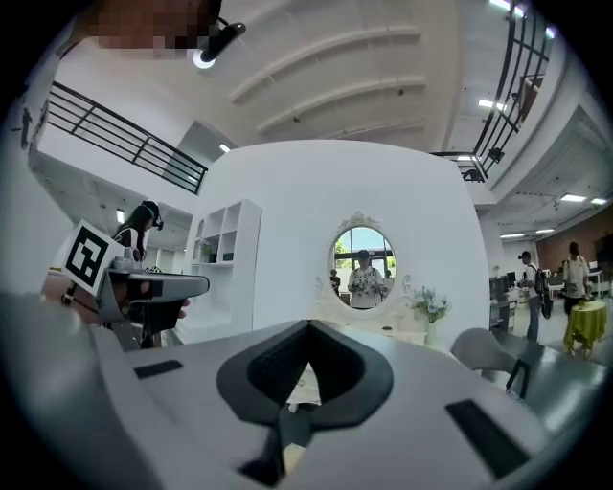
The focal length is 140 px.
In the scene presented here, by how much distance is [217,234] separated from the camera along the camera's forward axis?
1.378 meters

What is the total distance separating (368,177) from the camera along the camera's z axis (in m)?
1.051

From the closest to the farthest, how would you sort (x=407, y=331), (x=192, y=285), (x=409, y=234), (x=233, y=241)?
1. (x=192, y=285)
2. (x=407, y=331)
3. (x=409, y=234)
4. (x=233, y=241)

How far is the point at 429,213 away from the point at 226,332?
1.796 meters

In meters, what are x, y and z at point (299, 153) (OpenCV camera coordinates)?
(-0.113, -1.072, 1.470)

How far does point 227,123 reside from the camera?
10.500ft

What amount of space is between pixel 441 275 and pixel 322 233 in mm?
863

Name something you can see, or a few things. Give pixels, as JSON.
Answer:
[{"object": "oval mirror", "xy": [364, 263]}]

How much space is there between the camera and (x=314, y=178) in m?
1.264

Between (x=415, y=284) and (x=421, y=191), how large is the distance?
2.193 ft

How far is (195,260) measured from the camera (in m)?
1.487

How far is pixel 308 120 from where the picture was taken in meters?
3.814

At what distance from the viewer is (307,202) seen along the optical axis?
1229mm

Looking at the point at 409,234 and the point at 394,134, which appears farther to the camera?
the point at 394,134

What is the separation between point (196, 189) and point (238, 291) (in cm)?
291.3

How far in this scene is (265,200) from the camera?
1.485m

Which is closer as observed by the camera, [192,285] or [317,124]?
[192,285]

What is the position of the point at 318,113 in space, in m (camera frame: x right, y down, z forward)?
(0.290, -4.242, 3.580)
